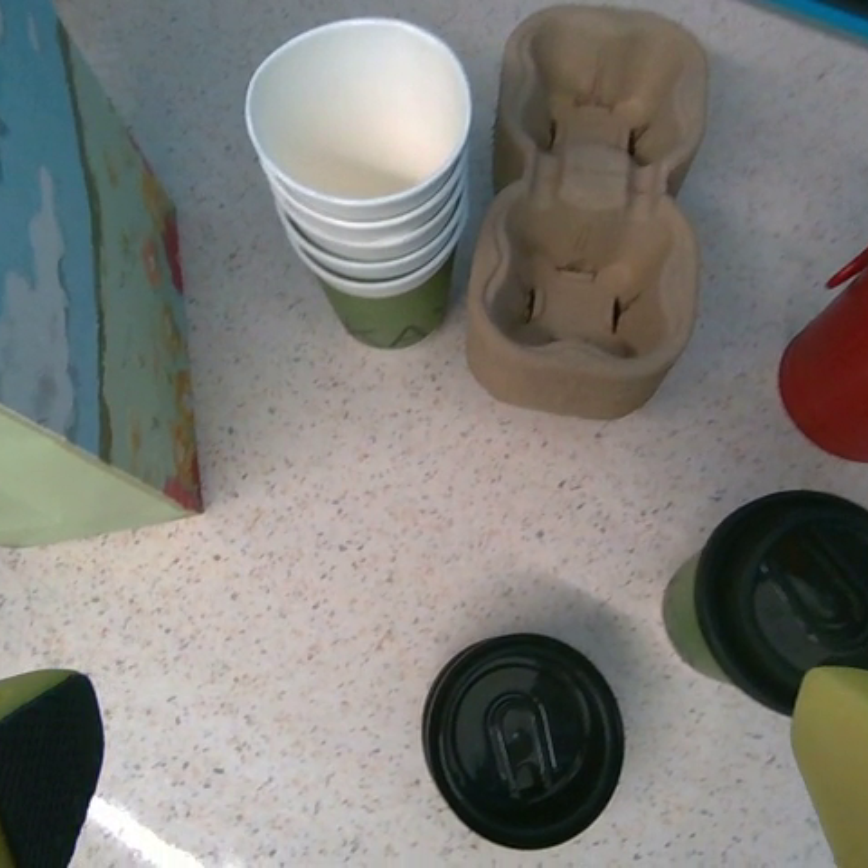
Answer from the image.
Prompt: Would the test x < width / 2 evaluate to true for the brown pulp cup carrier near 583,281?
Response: No

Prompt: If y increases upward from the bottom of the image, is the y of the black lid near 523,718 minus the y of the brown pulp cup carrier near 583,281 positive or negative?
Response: Negative

